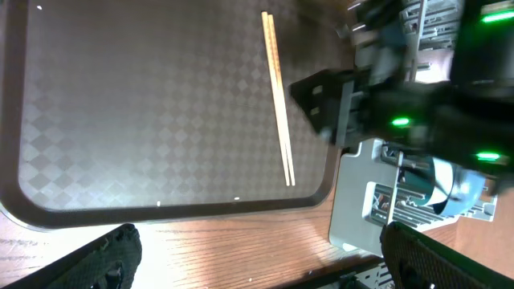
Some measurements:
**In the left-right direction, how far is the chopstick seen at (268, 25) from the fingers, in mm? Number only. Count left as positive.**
-13

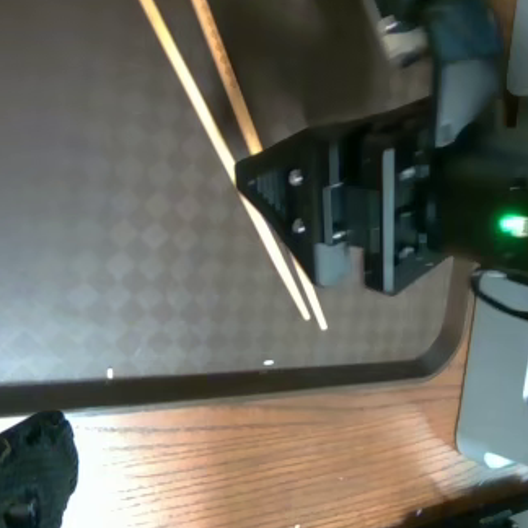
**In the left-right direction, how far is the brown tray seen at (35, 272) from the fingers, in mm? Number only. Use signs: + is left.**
+142

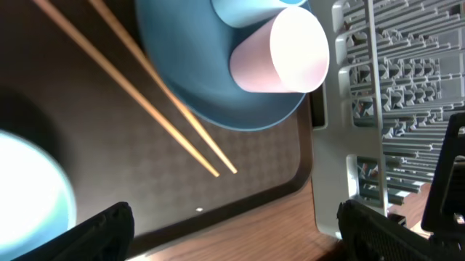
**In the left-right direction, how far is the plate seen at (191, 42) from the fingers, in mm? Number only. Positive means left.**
+44

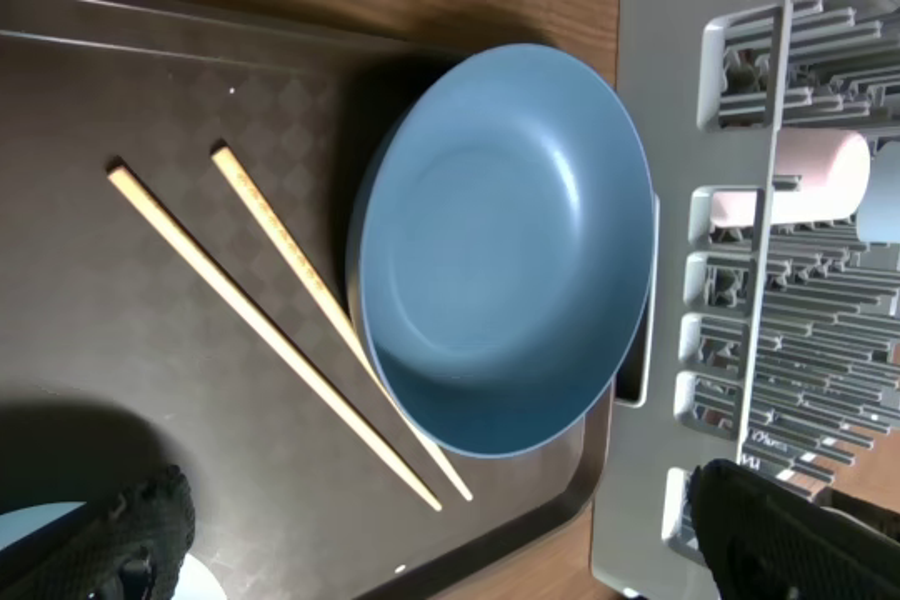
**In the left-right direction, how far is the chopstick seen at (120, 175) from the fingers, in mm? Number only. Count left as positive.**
+115

